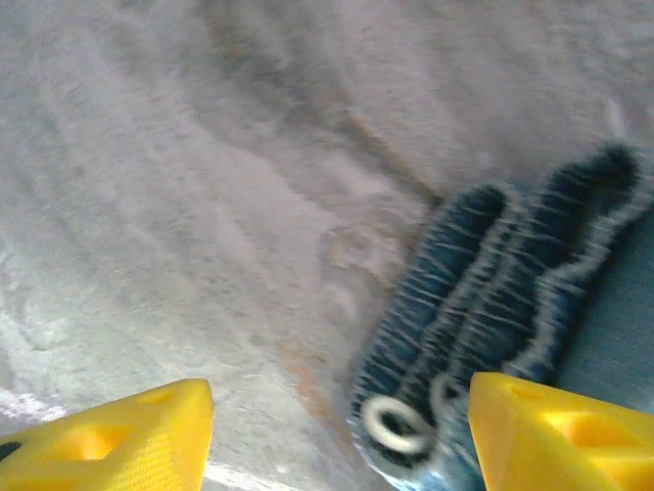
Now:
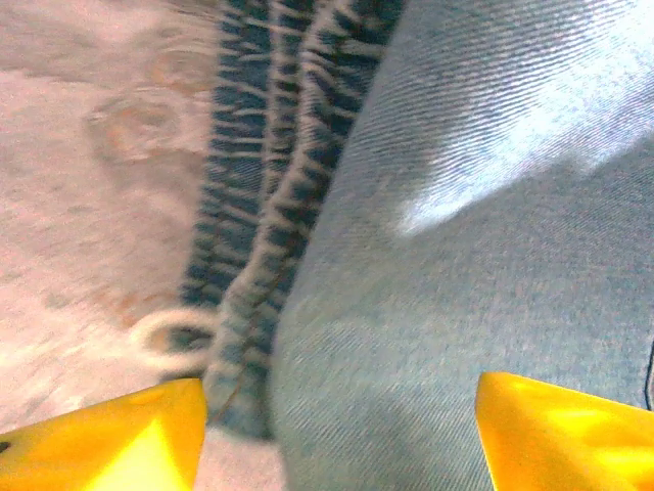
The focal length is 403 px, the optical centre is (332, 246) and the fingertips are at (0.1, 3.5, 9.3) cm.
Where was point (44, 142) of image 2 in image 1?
[295, 239]
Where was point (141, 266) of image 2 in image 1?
[313, 334]
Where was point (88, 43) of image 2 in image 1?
[343, 191]
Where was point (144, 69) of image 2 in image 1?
[366, 215]
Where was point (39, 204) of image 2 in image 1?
[275, 274]
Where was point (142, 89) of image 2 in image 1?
[361, 226]
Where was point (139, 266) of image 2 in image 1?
[312, 334]
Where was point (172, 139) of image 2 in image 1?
[363, 261]
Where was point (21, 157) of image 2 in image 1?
[280, 243]
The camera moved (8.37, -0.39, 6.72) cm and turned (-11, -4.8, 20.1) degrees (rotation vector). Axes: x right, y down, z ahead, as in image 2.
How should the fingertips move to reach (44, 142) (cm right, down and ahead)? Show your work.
Match in image 1: (295, 239)
Lens distortion: small
Corrected for the turn = (295, 239) rotated by (11, 4.8, -20.1) degrees = (314, 170)
Disparity in x = 314 - 44 = 270 px
Pixels from centre = 314 - 332 = -18 px
Depth = (focal length · move right - pixels from centre · move ahead) / disparity = (403 · 8.37 - (-18) · 6.72) / 270 = (3373.11 - (-120.96)) / 270 = 3494.07 / 270 = 12.9 cm
Right of the camera ≈ -9.4 cm
Down from the camera ≈ -3.4 cm
Offset = (right, down, depth) - fingertips = (-9.4, -3.4, 12.9) - (0.1, 3.5, 9.3) = (-9.5, -6.9, 3.6) cm
If I closed now, would that point be between the fingertips? no
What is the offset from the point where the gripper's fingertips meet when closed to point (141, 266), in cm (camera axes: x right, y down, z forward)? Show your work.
Match in image 1: (313, 334)
Lens distortion: small
Corrected for the turn = (313, 334) rotated by (11, 4.8, -20.1) degrees = (364, 252)
Disparity in x = 364 - 141 = 223 px
Pixels from centre = 364 - 332 = 32 px
Depth = (focal length · move right - pixels from centre · move ahead) / disparity = (403 · 8.37 - 32 · 6.72) / 223 = (3373.11 - 215.04) / 223 = 3158.07 / 223 = 14.2 cm
Right of the camera = (x - centre x) · depth / focal length = (141 - 332) · 14.2 / 403 = -6.7 cm
Down from the camera = (y - centre y) · depth / focal length = (266 - 246) · 14.2 / 403 = 0.7 cm
Offset = (right, down, depth) - fingertips = (-6.7, 0.7, 14.2) - (0.1, 3.5, 9.3) = (-6.8, -2.8, 4.9) cm
If I closed now, would that point be between the fingertips? no
